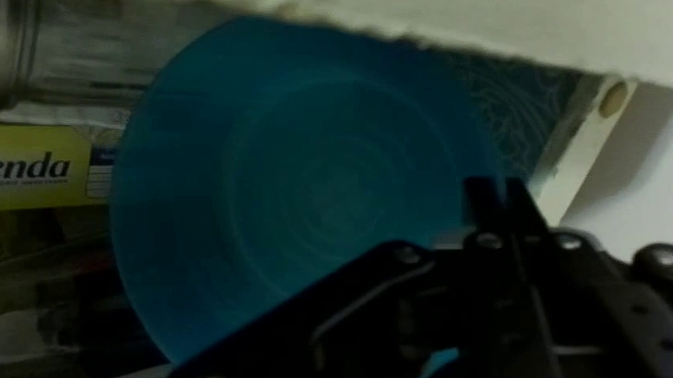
[request] Which is closer to where the photo was taken from, the blue bowl at pixel (314,166) or the spot at (5,302)?
[reply] blue bowl at pixel (314,166)
[request] Say the depth of the spot at (152,289). Report lengths in cm. Digits only.
[reply] 19.4
[request] Range to the spot at (344,20), in cm? Digits only.
[reply] 7.4
[request] Please compare the spot at (250,89) and the spot at (511,179) and say which is nearer to the camera.
[reply] spot at (511,179)
[request] Please identify which of the spot at (603,153) and the spot at (206,193) is nearest the camera.
[reply] spot at (206,193)
